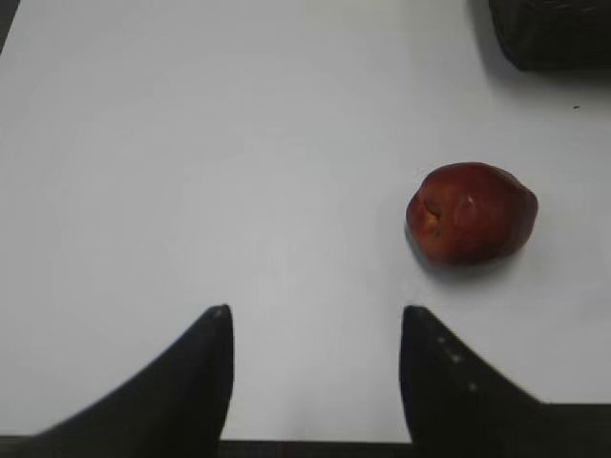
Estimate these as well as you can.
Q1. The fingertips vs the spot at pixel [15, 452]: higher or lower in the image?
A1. Higher.

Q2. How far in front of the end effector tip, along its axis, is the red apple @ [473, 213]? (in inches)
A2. 6.9 inches.

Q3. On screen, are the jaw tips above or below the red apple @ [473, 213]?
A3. Below.

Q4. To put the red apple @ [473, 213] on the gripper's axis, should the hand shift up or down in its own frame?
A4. Down.

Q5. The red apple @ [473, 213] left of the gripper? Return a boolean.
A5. False

